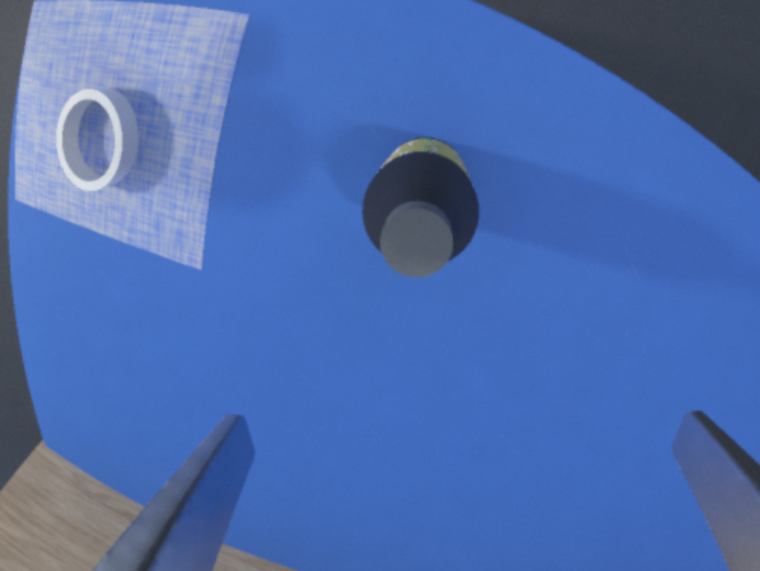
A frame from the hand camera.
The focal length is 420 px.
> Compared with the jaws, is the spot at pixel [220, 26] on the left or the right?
Left.
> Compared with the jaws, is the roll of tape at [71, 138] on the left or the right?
Left.
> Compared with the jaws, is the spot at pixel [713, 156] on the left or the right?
Right.
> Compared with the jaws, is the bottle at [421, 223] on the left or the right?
Left.
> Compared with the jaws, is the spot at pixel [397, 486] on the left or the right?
Left.
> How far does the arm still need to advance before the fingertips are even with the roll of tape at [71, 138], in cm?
Around 25.1 centimeters.
